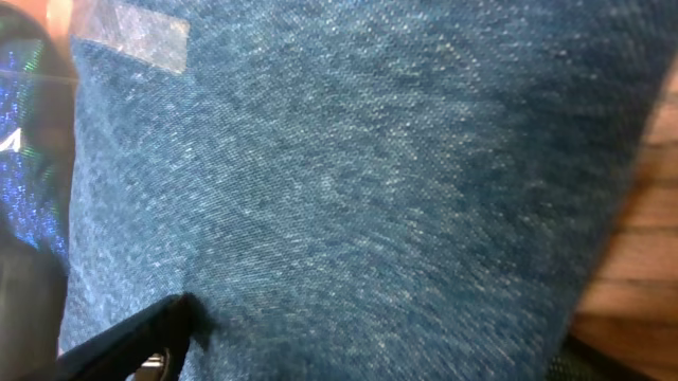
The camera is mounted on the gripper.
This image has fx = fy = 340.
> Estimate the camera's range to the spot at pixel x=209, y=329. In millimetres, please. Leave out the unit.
91
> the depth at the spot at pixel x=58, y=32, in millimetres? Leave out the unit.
214
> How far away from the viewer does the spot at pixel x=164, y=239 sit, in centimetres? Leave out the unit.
9.6
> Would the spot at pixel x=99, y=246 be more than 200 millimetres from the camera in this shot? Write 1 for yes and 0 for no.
0
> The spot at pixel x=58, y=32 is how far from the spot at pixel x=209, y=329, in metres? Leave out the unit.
0.231
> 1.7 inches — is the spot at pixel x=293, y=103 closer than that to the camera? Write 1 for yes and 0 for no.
0
